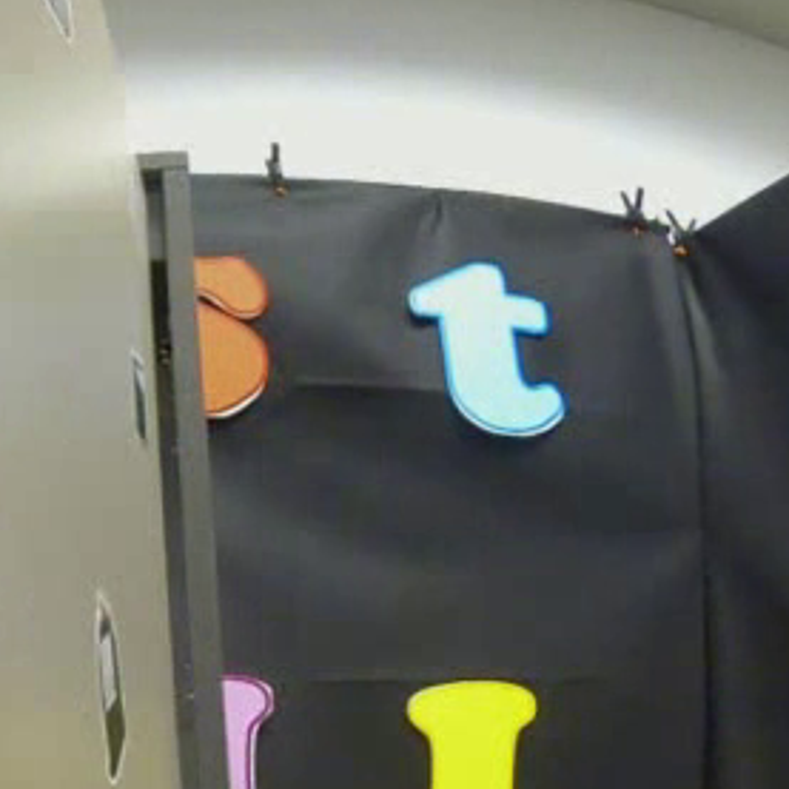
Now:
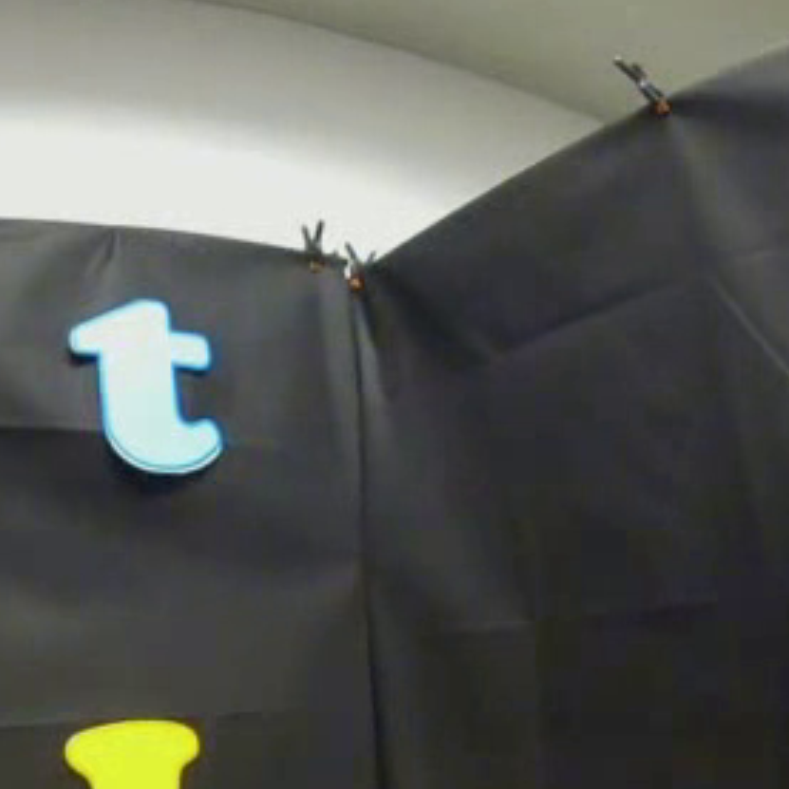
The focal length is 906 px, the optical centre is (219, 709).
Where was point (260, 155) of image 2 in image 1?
[576, 121]
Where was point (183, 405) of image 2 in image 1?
[524, 369]
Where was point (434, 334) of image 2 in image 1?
[767, 307]
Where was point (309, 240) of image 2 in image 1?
[630, 206]
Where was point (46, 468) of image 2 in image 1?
[390, 427]
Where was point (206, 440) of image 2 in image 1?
[548, 404]
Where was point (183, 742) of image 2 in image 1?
[522, 704]
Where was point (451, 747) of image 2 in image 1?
[781, 725]
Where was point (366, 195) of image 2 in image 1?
[683, 163]
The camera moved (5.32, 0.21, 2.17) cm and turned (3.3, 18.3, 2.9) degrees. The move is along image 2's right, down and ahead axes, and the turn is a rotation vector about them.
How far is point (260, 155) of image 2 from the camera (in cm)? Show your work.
Match in image 1: (576, 121)
Lens distortion: too large to triangulate
Estimated depth ~ 109.8 cm
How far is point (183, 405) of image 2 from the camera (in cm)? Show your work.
Match in image 1: (524, 369)
Lens distortion: too large to triangulate
Estimated depth ~ 93.6 cm
